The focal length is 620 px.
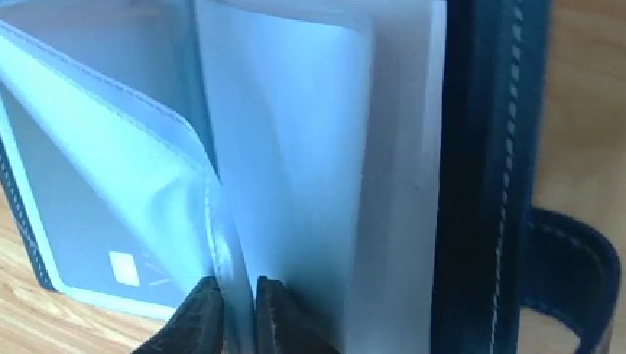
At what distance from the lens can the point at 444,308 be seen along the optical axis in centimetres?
12.1

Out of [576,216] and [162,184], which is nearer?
[576,216]

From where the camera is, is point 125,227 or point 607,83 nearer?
point 607,83

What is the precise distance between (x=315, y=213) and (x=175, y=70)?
49mm

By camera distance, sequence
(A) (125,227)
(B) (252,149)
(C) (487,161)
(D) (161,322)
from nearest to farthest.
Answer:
(C) (487,161)
(B) (252,149)
(A) (125,227)
(D) (161,322)

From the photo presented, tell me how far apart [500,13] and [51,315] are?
197mm

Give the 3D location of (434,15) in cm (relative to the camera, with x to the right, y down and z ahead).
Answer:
(1.9, -2.6, 10.4)

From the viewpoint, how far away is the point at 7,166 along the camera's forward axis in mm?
179

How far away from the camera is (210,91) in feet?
0.445

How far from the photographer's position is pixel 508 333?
0.119 meters

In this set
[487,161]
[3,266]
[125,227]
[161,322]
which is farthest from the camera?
[3,266]

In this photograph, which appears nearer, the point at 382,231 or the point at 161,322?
the point at 382,231

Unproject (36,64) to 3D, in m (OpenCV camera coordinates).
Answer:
(-0.070, -0.029, 0.151)

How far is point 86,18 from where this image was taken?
144mm

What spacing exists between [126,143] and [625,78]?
0.344ft

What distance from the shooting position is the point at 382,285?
0.123 meters

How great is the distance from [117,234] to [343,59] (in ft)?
0.308

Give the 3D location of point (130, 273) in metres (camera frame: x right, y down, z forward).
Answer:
(-0.054, 0.029, 0.178)

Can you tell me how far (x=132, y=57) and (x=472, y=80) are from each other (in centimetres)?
7.8

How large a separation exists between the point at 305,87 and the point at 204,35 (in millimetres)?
29

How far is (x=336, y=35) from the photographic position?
0.364 feet

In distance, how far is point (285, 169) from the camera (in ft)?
0.410

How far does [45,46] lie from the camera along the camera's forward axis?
0.147m
